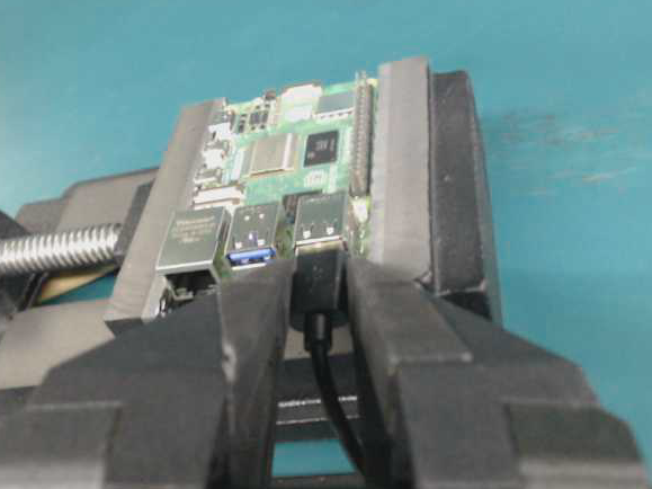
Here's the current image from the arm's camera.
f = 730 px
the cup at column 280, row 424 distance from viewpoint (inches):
cup not found
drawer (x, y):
not in the image
pixel column 416, row 140 z-depth (inches):
9
pixel column 458, row 113 depth from viewpoint (inches):
9
PCB in view:
1
